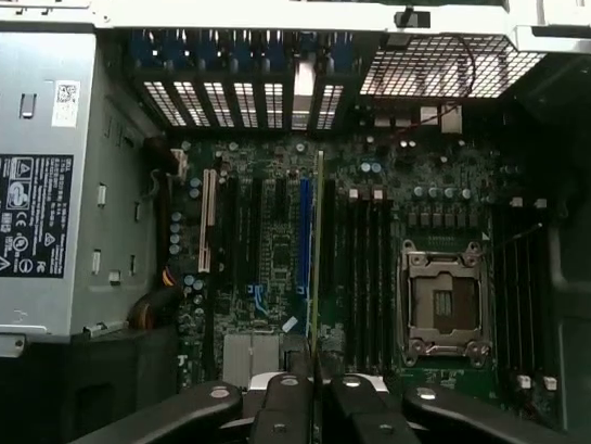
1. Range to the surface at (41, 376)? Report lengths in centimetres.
It's about 20.3 cm away.
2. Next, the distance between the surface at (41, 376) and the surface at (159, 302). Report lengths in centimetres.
Close to 9.3 cm.
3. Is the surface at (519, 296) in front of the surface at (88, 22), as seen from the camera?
no
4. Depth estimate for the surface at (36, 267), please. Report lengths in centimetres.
Close to 21.2 cm.
